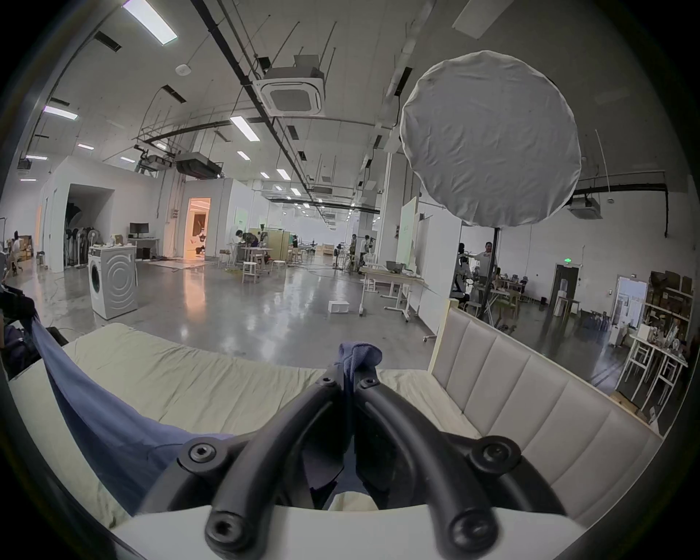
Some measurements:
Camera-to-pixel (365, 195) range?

About 6.81 m.

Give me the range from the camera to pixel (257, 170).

I'd say 6.63 m.

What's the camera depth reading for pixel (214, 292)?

3.28 m, roughly.

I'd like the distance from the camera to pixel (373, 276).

Close to 3.25 m.

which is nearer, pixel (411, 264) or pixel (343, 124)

Should be pixel (411, 264).

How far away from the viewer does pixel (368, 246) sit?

Approximately 6.61 m.

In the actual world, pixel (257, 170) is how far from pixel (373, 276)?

Around 6.60 m.

